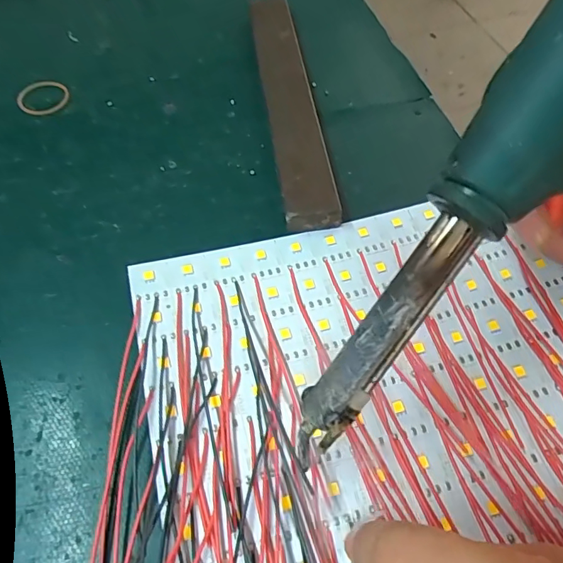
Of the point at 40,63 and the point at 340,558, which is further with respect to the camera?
the point at 40,63

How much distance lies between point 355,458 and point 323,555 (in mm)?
38

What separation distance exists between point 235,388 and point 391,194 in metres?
0.141

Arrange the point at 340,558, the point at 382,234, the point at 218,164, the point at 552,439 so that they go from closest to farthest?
the point at 340,558
the point at 552,439
the point at 382,234
the point at 218,164

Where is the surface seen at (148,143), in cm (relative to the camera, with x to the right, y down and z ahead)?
(-8.2, -8.5, 29.6)

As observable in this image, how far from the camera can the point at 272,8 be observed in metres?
0.349

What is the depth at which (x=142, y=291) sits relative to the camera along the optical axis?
0.237 m

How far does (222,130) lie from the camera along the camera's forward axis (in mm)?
304

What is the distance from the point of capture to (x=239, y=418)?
0.208 meters

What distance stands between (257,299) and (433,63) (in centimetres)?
171.1

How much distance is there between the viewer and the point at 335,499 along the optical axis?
191 mm

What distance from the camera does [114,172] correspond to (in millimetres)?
284

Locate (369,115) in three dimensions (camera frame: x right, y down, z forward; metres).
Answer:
(0.057, -0.108, 0.312)

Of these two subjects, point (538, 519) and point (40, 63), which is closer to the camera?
point (538, 519)

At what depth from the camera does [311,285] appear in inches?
9.58

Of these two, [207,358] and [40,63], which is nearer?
[207,358]

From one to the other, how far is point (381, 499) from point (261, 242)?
136 mm

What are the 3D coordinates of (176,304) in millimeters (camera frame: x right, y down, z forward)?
(-52, 11, 234)

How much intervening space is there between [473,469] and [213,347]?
12.4 centimetres

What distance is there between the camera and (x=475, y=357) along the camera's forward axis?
0.724 ft

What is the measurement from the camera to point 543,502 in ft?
0.618

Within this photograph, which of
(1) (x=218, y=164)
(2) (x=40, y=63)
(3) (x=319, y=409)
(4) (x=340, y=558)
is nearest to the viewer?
(3) (x=319, y=409)

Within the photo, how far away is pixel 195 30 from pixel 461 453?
1.066 feet
